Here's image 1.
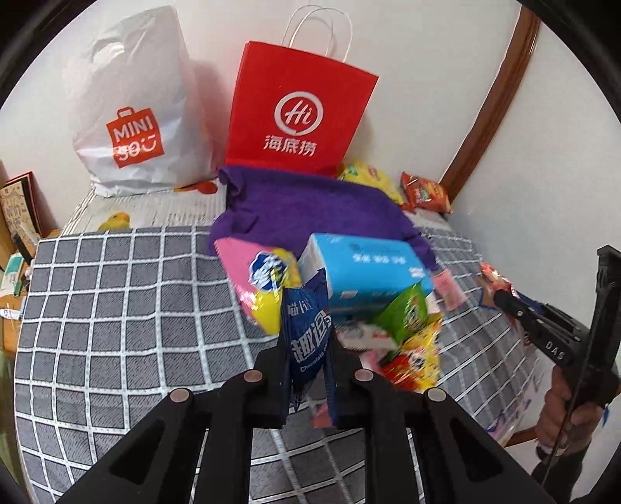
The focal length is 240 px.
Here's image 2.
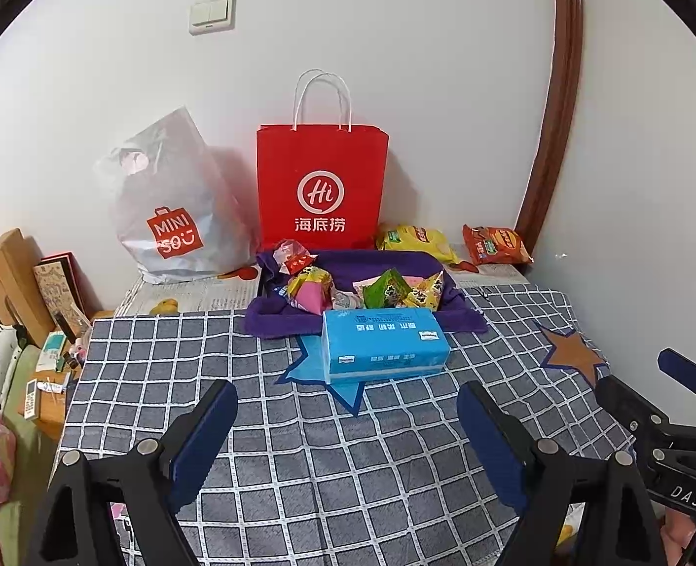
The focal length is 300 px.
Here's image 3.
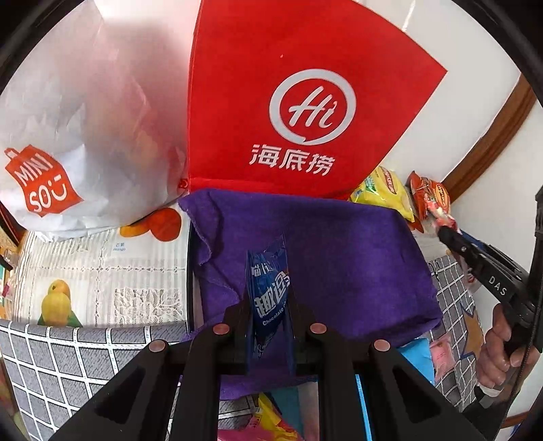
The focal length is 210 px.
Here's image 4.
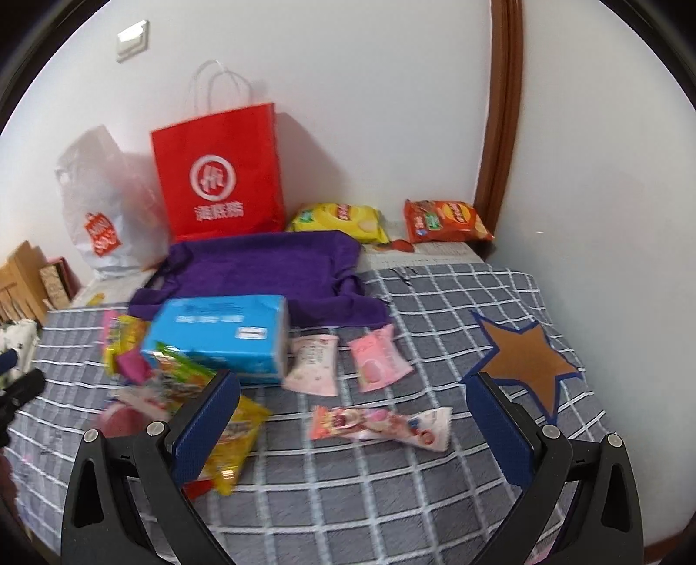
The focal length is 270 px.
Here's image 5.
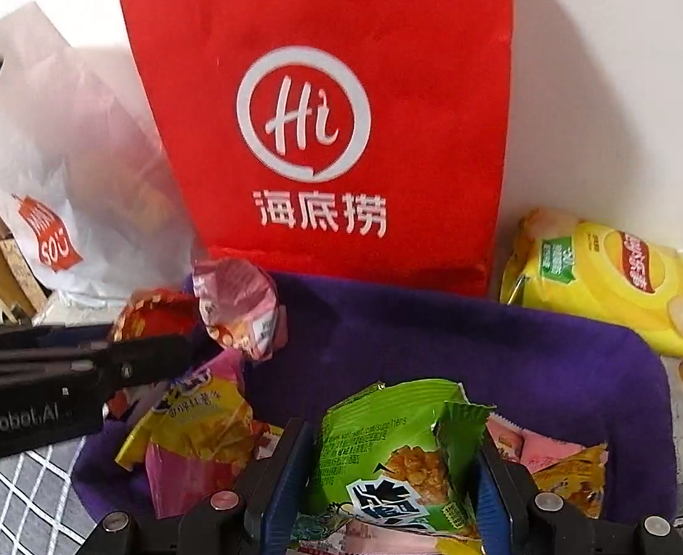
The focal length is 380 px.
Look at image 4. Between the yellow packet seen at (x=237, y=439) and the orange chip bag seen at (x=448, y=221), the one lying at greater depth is the orange chip bag.
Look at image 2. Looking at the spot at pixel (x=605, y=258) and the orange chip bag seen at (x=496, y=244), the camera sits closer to the spot at pixel (x=605, y=258).
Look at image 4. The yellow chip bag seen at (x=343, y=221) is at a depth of 19.5 inches.
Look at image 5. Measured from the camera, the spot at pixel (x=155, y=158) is 11.6 inches away.
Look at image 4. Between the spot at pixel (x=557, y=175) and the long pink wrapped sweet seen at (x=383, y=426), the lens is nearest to the long pink wrapped sweet seen at (x=383, y=426).
